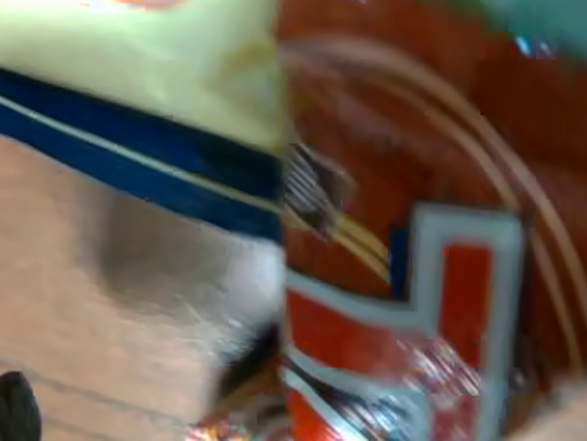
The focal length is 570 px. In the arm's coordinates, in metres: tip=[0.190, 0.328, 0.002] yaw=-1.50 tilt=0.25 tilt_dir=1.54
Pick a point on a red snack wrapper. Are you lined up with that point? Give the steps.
Red snack wrapper: pixel (535, 226)
Going straight down, the gripper lands at: (325, 358)
Gap right in the picture ≈ 0.030 m
Gap up in the picture ≈ 0.041 m
Picture right, in the arm's axes = (cos(yaw), sin(yaw)) = (cos(-1.50), sin(-1.50)) = (0.071, -0.997)
Picture up, in the arm's axes = (-sin(yaw), cos(yaw)) = (0.997, 0.071)
Move = gap right × picture right + gap up × picture up = 0.030 × (0.071, -0.997) + 0.041 × (0.997, 0.071) = (0.043, -0.027) m
New position = tip + move = (0.190, 0.328) + (0.043, -0.027) = (0.233, 0.301) m
Distance to move = √(0.043² + (-0.027)²) = 0.051 m
Lined up (within 0.02 m)? 0.051 ≥ 0.02, so no
